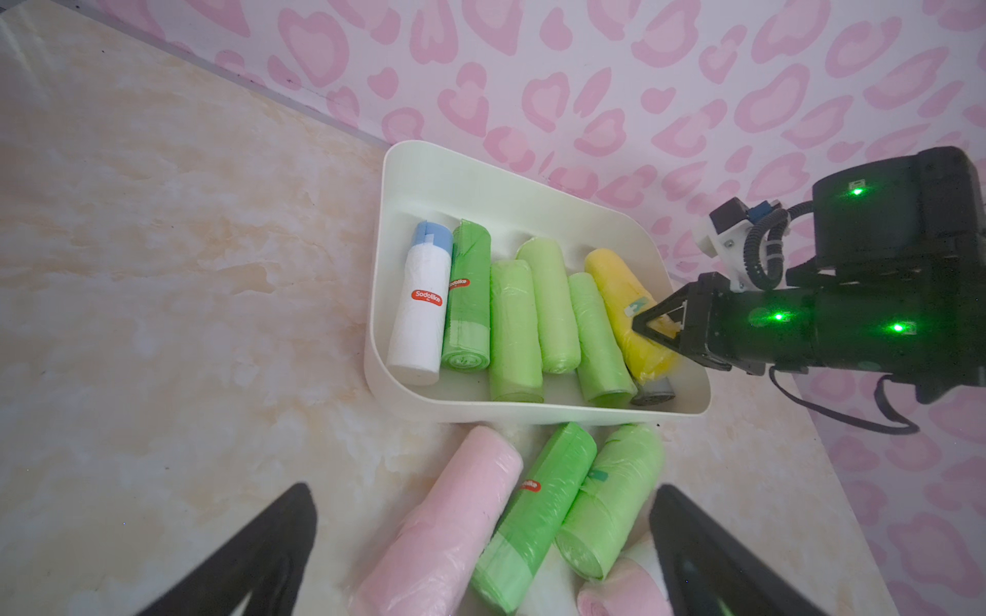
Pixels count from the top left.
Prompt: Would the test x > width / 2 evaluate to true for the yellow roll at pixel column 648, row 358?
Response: Yes.

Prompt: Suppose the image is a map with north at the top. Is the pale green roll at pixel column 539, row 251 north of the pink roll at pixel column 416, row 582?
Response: Yes.

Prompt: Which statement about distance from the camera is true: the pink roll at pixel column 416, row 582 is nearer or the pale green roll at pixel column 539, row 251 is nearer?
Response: The pink roll is nearer.

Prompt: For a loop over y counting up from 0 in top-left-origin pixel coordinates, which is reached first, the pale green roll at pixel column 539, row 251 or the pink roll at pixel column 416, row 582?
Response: The pale green roll.

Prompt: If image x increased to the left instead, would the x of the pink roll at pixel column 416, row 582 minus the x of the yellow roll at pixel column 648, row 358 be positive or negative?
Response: Positive.

